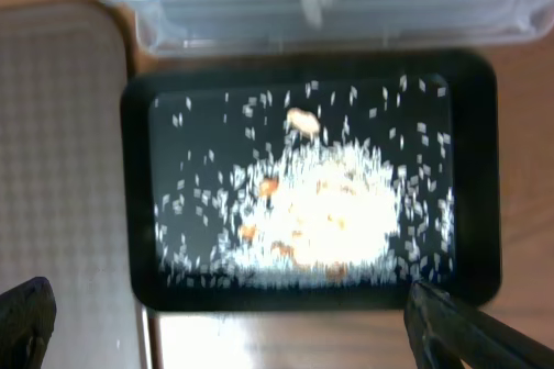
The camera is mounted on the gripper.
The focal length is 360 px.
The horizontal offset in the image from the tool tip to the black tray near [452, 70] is 0.175 m right.
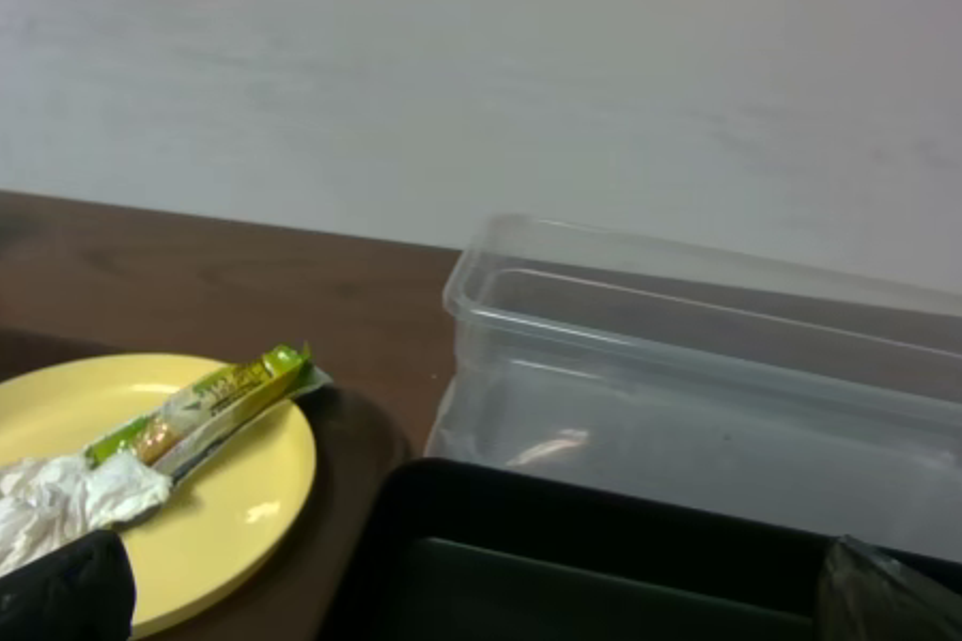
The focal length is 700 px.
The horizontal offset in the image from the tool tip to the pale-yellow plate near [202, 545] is 0.115 m left.
